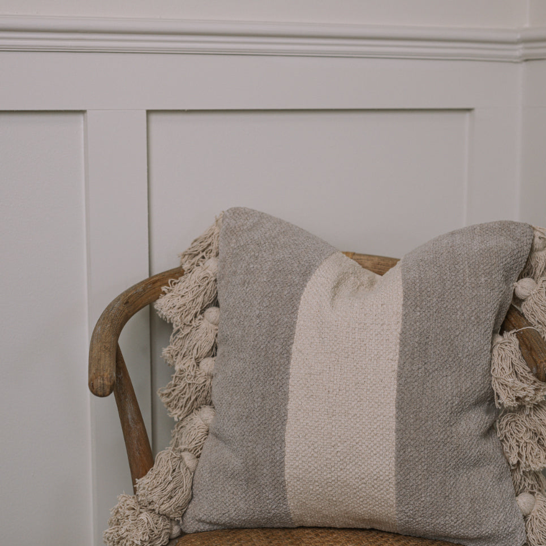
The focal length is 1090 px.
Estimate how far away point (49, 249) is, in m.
1.57
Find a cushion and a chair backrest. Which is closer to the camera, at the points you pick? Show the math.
Cushion: pixel (360, 386), depth ≈ 134.7 cm
Chair backrest: pixel (153, 286), depth ≈ 150.6 cm
Compare the depths: 134.7 < 150.6
Answer: cushion
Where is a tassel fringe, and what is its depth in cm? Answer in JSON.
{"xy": [538, 418], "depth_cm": 139.3}
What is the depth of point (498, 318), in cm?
138.8
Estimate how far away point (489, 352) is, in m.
1.37
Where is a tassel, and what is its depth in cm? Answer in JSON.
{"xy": [537, 435], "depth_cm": 139.3}
